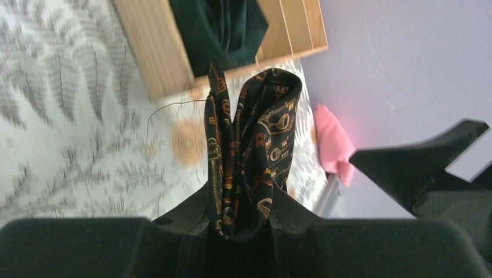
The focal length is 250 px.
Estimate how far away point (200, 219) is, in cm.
7.6
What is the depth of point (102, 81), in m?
0.178
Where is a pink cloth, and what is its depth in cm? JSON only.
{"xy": [335, 147], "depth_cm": 53.4}
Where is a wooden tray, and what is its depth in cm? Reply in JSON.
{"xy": [296, 30], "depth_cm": 43.5}
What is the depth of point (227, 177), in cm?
10.2
